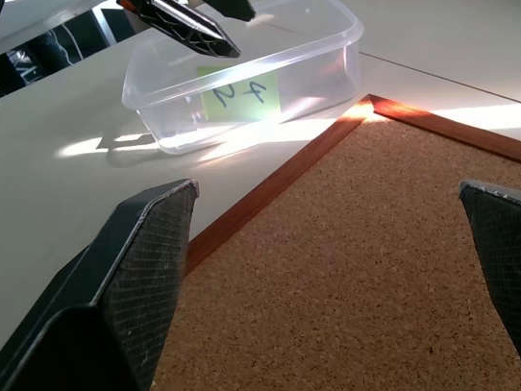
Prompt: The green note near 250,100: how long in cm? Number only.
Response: 6.1

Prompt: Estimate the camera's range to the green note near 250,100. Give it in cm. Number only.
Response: 31.1

